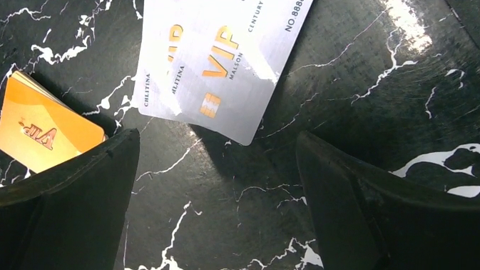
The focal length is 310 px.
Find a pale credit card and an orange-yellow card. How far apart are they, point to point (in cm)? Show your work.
Pale credit card: at (248, 16), depth ~ 14.3 cm
Orange-yellow card: at (45, 134), depth ~ 20.0 cm
Difference in the image plane ~ 14.1 cm
Depth difference = 20.0 - 14.3 = 5.7 cm
Straight-line distance = sqrt(difference in the image plane**2 + depth difference**2) = sqrt(14.1**2 + 5.7**2) = 15.2 cm
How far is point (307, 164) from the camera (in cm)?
13.4
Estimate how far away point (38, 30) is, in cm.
20.7
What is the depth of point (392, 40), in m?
0.134
